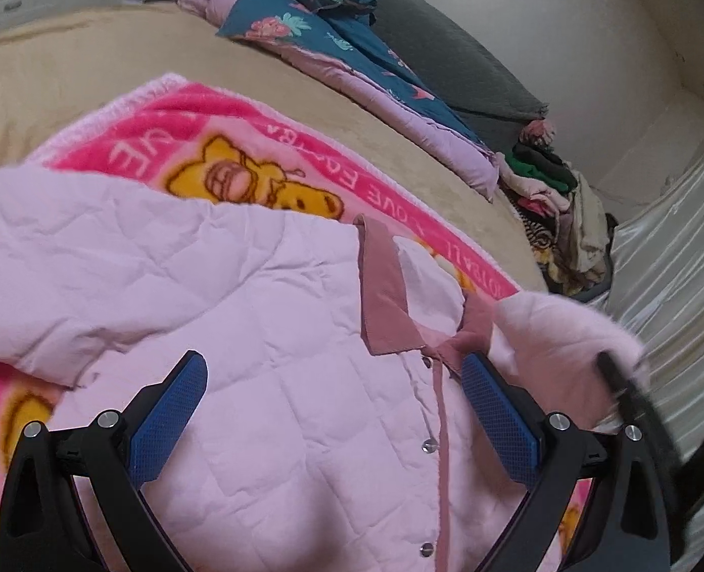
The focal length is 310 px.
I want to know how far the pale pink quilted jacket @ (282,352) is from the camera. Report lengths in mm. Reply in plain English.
The pale pink quilted jacket @ (282,352) lies at roughly 220mm from the camera.
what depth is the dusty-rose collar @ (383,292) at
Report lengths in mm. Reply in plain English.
Looking through the camera, the dusty-rose collar @ (383,292) is about 310mm away.
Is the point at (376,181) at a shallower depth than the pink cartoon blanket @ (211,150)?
No
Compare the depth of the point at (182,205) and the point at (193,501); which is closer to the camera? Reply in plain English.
Comparing how far the point at (182,205) and the point at (193,501) are from the camera, the nearer is the point at (193,501).
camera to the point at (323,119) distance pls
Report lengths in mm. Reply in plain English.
From the viewpoint of this photo, the point at (323,119) is 664mm away.
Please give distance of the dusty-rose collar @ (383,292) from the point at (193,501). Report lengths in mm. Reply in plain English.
The vector from the dusty-rose collar @ (383,292) to the point at (193,501) has a length of 247mm.
